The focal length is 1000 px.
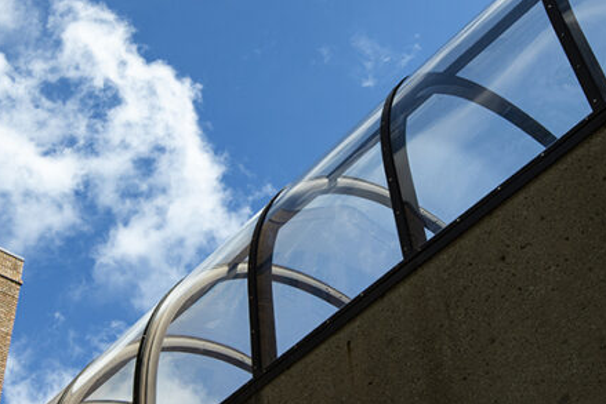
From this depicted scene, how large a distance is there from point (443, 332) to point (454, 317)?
0.30 feet

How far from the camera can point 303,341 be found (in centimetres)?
560

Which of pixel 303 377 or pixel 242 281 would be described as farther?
pixel 242 281

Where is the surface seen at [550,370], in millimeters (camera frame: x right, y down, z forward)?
(1016, 694, 4137)

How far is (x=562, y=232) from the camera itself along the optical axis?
173 inches

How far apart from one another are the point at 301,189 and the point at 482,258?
7.34 feet

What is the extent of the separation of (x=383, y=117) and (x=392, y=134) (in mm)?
268

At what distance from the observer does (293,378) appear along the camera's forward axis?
18.1 feet

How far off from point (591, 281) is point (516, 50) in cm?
181

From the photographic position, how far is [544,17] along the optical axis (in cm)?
544

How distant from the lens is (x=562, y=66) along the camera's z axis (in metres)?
5.13

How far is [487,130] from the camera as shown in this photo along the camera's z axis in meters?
5.37

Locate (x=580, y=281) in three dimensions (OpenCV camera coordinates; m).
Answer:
(1.15, 0.33, 4.20)

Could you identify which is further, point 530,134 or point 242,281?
point 242,281

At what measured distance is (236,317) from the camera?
21.4 ft

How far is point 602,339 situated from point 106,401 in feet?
14.6

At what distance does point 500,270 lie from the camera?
4.57m

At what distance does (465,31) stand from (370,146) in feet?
3.03

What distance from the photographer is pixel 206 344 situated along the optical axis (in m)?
6.69

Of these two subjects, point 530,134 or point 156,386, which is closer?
point 530,134

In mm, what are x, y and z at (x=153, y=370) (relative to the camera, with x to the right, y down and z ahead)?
(-1053, 1190, 7032)
